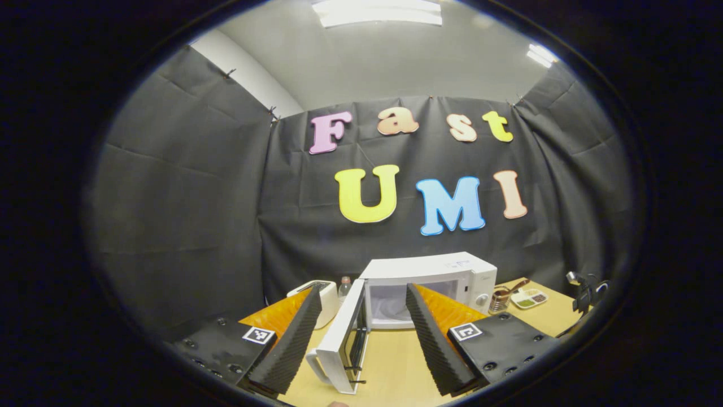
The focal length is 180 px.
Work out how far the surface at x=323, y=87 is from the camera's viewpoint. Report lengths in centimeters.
207.0 cm.
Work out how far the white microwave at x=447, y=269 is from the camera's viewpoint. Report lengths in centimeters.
48.1 cm.
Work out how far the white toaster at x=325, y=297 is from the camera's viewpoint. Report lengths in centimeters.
60.3 cm.
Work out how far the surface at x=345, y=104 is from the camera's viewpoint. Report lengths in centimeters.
113.9 cm.
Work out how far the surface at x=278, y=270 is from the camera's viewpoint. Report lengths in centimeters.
94.9 cm.
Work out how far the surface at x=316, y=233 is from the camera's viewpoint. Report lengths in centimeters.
94.2 cm.
